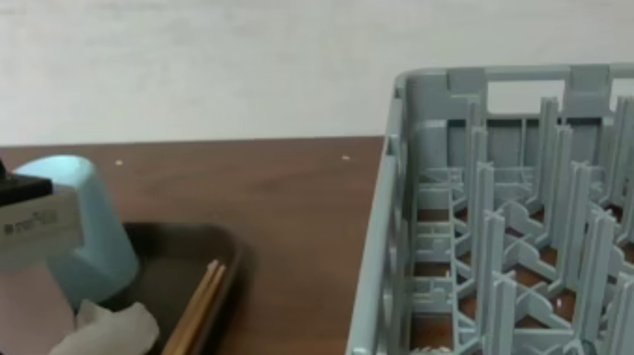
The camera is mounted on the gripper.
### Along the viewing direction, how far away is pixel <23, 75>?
It's about 64.7 centimeters away.

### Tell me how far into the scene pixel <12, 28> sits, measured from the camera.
62.6 centimeters.

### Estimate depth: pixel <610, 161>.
Depth: 44.6 centimeters.

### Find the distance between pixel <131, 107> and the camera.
64.6 centimeters.

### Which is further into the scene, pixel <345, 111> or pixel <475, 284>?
Looks like pixel <345, 111>.

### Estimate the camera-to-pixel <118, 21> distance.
Somewhere near 60.6 centimeters.

